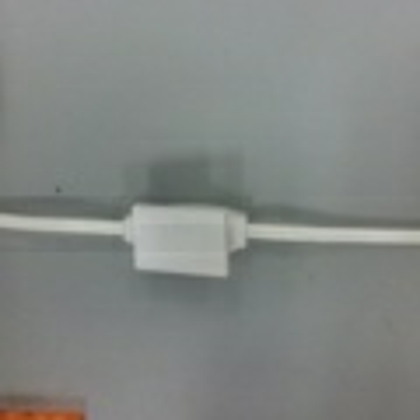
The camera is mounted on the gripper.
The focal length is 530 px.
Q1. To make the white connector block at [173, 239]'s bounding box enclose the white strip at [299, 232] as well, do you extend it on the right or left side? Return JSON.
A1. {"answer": "right"}

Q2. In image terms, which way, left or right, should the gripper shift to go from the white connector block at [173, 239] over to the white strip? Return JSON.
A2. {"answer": "right"}

